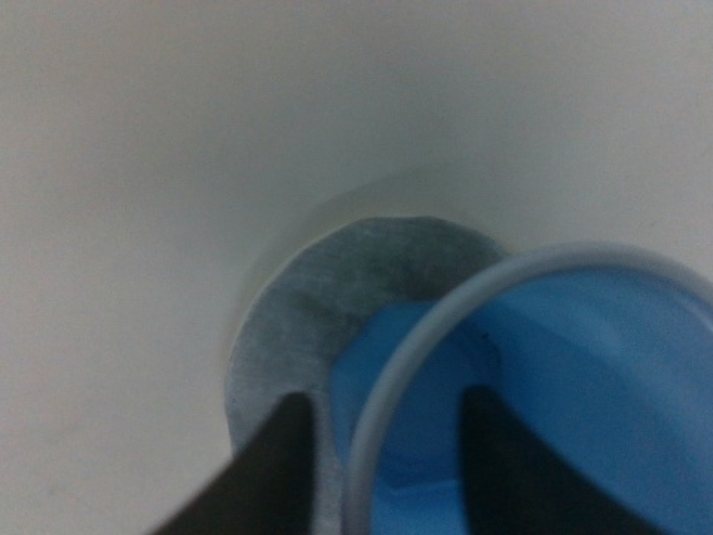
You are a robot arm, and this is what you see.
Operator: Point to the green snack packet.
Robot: I'd need a view that shows the green snack packet, and this one doesn't.
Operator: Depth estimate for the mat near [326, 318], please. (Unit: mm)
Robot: The camera is 168 mm from the mat near [326, 318].
